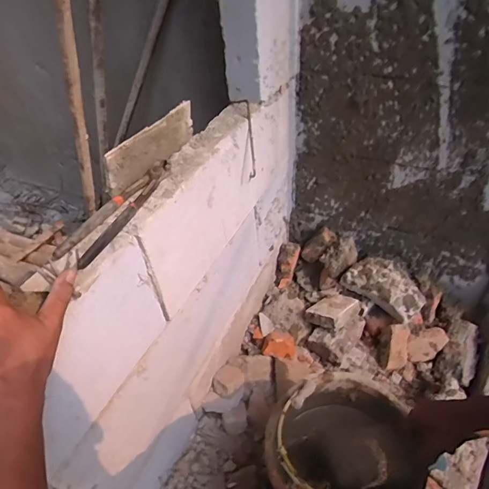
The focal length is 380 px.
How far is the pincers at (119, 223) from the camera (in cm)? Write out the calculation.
Edge pixels: (55, 260), (165, 160)
True size ≈ 20.6 cm
Apparent size = √((165 - 55)² + (260 - 160)²) = 149 px
Distance = focal length · true size / apparent size = 380 · 20.6 / 149 = 52.5 cm
